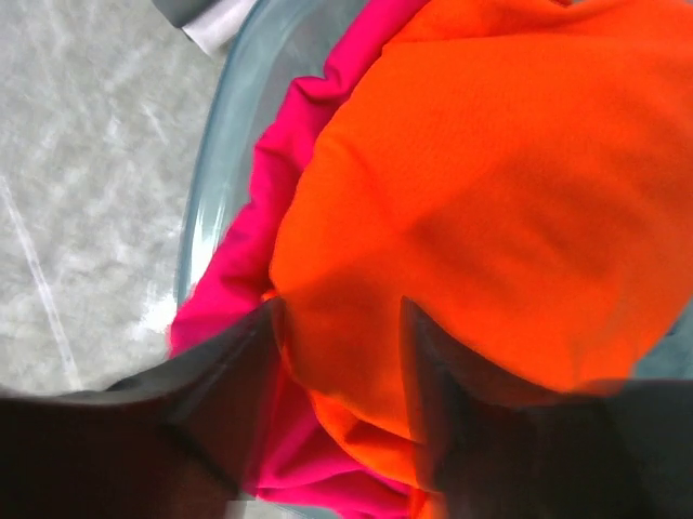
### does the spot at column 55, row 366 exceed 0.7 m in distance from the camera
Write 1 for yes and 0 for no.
0

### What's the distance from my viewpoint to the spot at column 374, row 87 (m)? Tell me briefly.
Close to 0.155 m.

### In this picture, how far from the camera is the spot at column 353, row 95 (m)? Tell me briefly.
Maybe 0.160 m.

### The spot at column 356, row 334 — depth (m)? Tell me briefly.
The camera is 0.150 m from the spot at column 356, row 334.

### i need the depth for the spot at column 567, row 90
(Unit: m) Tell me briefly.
Estimated at 0.149 m.

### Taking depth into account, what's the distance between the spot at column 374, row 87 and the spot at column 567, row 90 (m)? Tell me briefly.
The distance is about 0.068 m.

